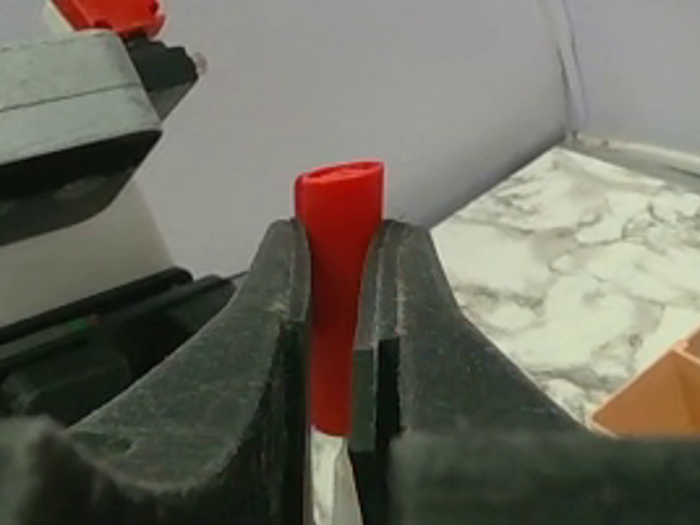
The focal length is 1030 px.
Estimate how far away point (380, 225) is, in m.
0.136
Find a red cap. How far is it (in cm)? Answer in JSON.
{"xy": [338, 199], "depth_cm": 13.5}
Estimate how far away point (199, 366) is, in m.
0.091
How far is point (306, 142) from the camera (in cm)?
84.3
